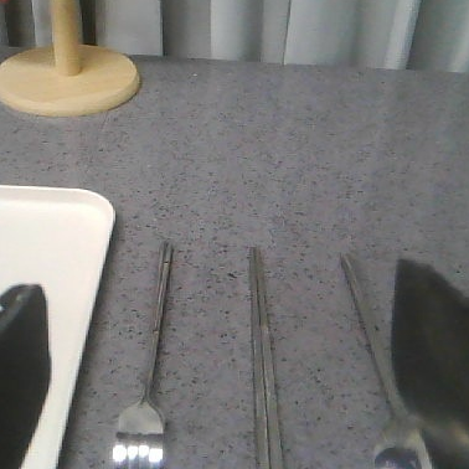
To point my fingers straight at the fork at [138, 449], up or down in my image? Use a full sentence.
Answer:
Seen from the hand camera, aiming at the fork at [138, 449] calls for a shift down.
what is distance of the fork at [138, 449] to the camera
Roughly is fine. Use a full sentence.
Answer:
The z-distance from the camera to the fork at [138, 449] is 31 centimetres.
The fork at [138, 449], relative to the gripper: left side or right side? Use a full sentence.
Answer:
The side of the gripper that the fork at [138, 449] is on is the left.
